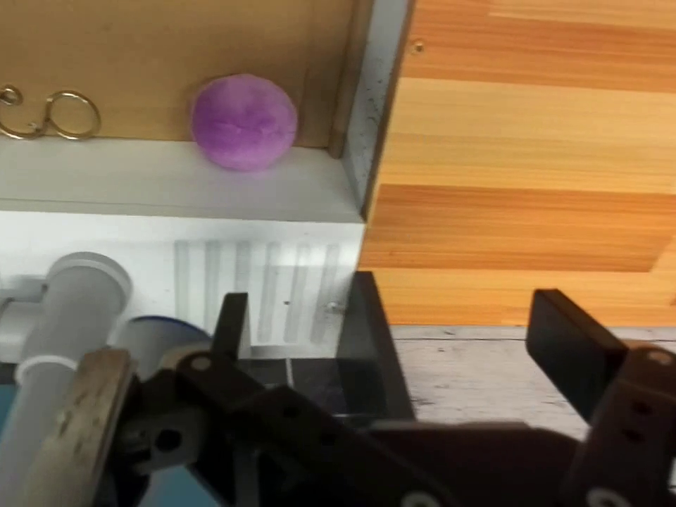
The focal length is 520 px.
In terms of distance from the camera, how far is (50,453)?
0.084 metres

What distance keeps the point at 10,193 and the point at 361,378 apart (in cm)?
23.0

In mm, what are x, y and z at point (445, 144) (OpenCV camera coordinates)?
(58, -59, 285)

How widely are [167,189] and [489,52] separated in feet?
0.640

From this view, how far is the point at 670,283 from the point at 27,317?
1.339 ft

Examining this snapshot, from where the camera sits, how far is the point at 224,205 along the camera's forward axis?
30.4 centimetres

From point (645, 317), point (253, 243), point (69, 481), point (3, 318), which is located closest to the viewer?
point (69, 481)

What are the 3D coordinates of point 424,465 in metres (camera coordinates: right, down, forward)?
(0.014, 0.035, 0.085)

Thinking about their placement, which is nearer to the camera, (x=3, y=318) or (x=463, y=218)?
(x=3, y=318)

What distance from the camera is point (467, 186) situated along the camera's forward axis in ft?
0.996

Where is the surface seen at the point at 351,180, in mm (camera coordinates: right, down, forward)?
(8, -47, 337)

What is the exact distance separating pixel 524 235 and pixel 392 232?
0.279 ft

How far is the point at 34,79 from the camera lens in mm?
327

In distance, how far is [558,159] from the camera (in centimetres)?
30.2

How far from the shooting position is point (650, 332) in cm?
40.2

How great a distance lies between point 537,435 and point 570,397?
52 millimetres

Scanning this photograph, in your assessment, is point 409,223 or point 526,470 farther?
point 409,223

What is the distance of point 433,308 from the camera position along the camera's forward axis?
0.357m

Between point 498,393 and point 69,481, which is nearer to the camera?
point 69,481

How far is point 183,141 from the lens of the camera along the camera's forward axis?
0.367m

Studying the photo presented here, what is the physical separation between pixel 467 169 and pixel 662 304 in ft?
0.666

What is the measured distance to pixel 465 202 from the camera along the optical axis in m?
0.310

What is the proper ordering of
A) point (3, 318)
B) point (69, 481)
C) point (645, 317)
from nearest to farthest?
point (69, 481) → point (3, 318) → point (645, 317)
